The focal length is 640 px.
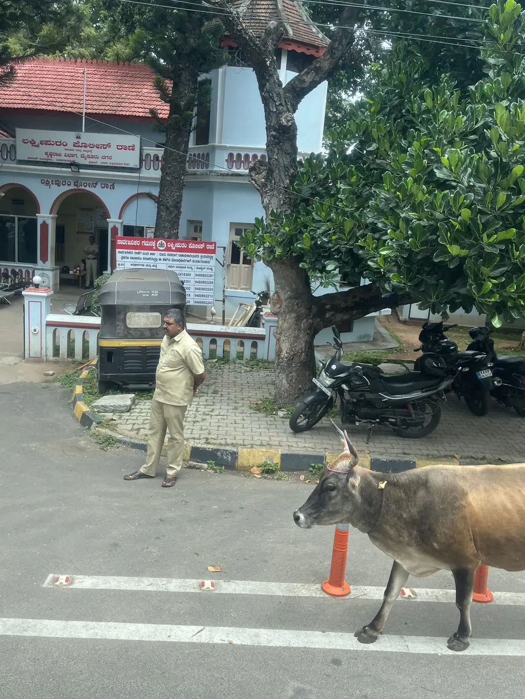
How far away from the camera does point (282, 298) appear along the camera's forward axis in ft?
29.1

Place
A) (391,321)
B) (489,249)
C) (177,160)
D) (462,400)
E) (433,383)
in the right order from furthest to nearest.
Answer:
(391,321) > (177,160) > (462,400) > (433,383) > (489,249)

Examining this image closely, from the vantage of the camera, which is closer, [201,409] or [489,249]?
[489,249]

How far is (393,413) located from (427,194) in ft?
9.94

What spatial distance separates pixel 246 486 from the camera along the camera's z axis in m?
6.78

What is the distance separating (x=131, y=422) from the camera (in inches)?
326

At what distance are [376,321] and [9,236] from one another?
11383 millimetres

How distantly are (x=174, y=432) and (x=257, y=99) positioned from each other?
11383 mm

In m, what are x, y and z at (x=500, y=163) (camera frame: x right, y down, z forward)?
(2.14, -1.67, 5.84)

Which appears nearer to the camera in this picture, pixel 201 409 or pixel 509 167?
pixel 509 167

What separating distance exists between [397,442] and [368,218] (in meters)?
2.96

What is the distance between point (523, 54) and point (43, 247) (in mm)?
15479

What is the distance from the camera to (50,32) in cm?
1803

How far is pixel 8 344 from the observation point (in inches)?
496

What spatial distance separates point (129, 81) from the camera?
19312 mm

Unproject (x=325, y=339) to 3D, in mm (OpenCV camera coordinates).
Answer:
(1393, -223, 14315)

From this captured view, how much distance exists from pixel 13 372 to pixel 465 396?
7250 millimetres

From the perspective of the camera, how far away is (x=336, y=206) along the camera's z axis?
24.8 feet

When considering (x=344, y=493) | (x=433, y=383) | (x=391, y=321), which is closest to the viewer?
(x=344, y=493)

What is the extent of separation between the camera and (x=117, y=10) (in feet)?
49.0

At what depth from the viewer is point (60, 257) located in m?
22.9

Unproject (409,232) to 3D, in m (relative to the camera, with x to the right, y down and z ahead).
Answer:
(1.39, -1.11, 6.10)

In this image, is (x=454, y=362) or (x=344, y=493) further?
(x=454, y=362)
